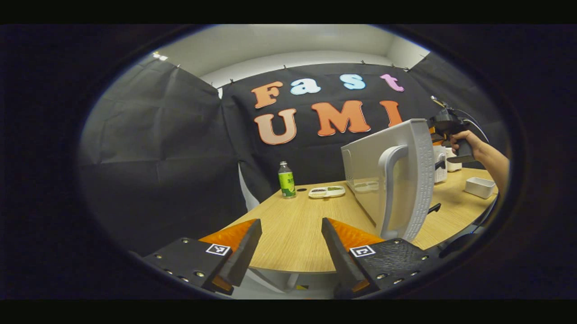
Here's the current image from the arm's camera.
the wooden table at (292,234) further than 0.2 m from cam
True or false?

true

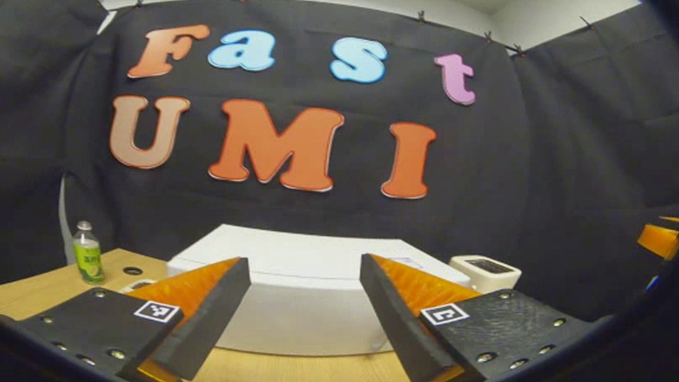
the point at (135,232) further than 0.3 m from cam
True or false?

true

